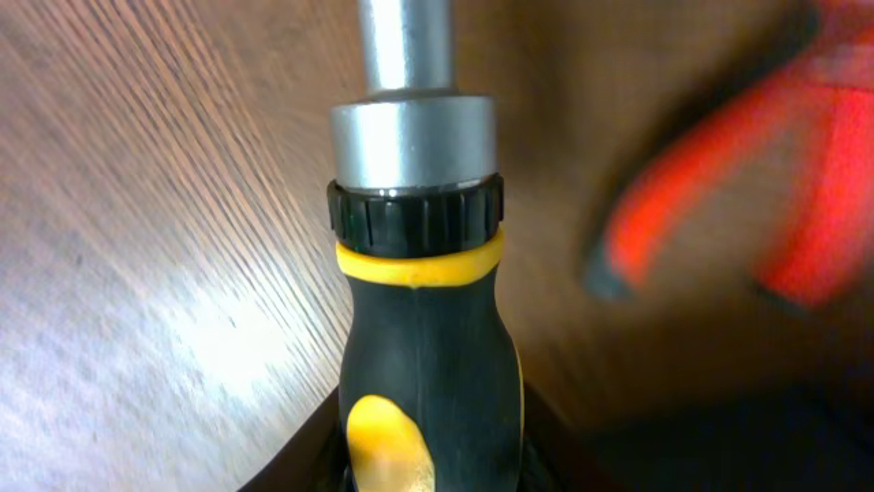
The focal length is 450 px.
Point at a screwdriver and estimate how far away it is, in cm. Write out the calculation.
Pixel: (432, 391)
Endpoints: (337, 251), (502, 242)
Span in pixels = √((502 - 337)² + (251 - 242)²) = 165 px
Real span ≈ 2.5 cm
Distance = focal length × real span / span in pixels = 450 × 2.5 / 165 = 6.8 cm
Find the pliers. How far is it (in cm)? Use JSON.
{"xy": [821, 88], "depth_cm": 10.8}
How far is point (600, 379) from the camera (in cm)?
15.9
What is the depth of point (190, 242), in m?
0.110
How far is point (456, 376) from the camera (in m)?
0.065
